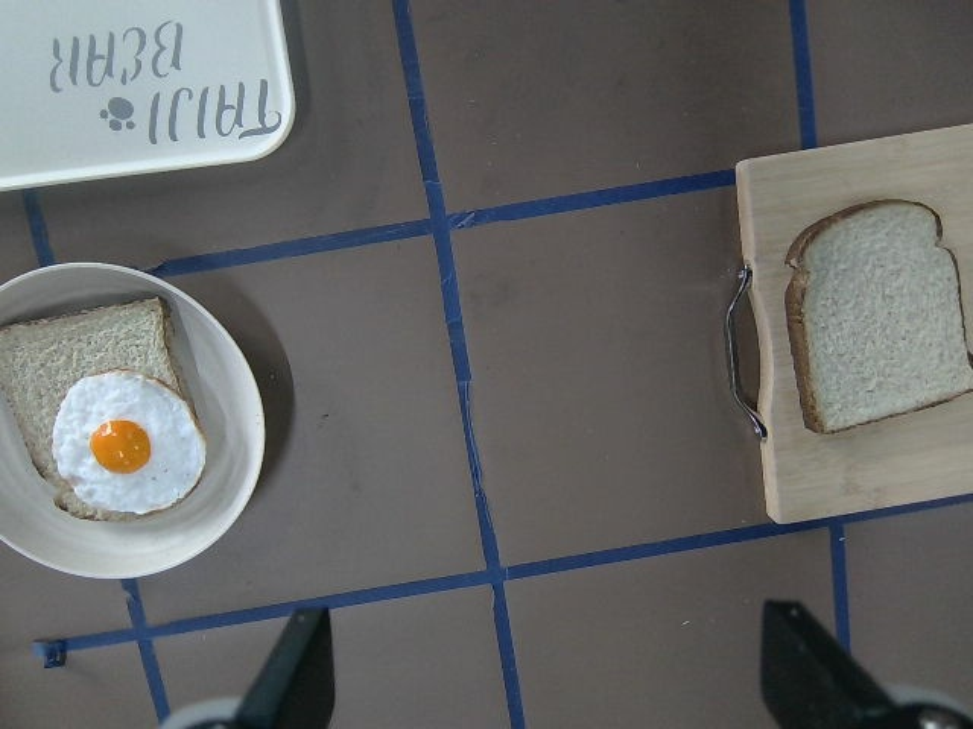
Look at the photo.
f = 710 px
end effector approach distance the bread near <876, 333> ... 11.4 in
horizontal and vertical fingertip correction for the bread near <876, 333> ... right 9.0 in, then up 1.8 in
